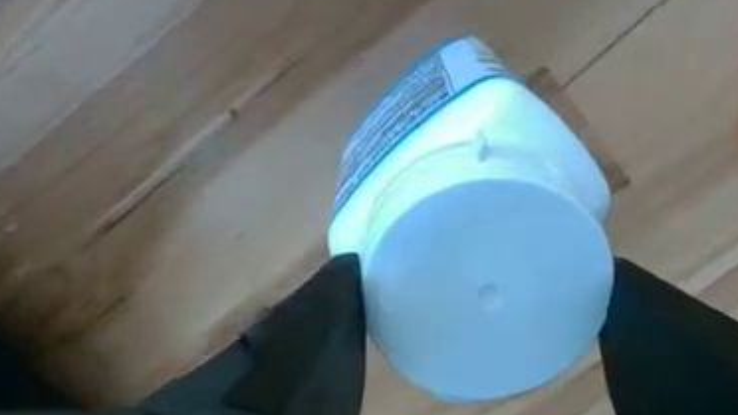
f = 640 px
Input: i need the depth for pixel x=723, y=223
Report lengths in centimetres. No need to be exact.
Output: 18 centimetres
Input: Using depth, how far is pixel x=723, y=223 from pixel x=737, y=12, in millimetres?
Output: 60 millimetres
